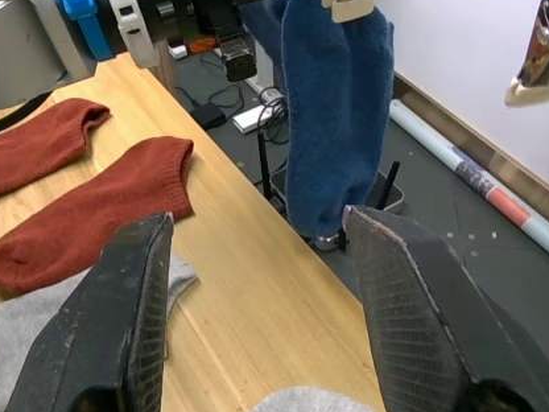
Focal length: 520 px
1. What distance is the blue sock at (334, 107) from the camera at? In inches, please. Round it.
14 inches
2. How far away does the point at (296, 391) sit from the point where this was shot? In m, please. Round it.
0.32 metres
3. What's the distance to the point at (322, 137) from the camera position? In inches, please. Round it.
14 inches
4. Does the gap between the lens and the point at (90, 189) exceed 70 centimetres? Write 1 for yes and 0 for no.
0
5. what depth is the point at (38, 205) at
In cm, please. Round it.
43 centimetres
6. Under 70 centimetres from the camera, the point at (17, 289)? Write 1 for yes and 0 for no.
1
